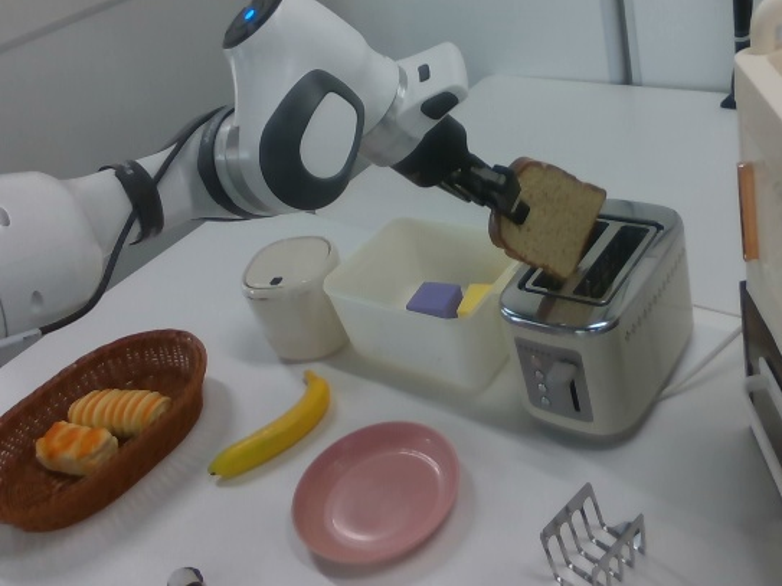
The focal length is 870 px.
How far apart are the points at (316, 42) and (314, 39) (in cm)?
0.3
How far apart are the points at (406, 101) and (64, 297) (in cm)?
33.3
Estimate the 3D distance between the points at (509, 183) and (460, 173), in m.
0.048
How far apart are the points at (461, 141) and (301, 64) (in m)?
0.189
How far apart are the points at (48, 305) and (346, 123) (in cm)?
26.8
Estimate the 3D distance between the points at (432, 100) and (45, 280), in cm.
35.4
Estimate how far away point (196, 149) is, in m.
0.740
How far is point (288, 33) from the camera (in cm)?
69.0
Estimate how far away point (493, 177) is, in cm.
83.6
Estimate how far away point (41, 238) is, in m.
0.534
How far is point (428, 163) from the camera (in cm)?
81.2
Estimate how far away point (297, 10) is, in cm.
69.6
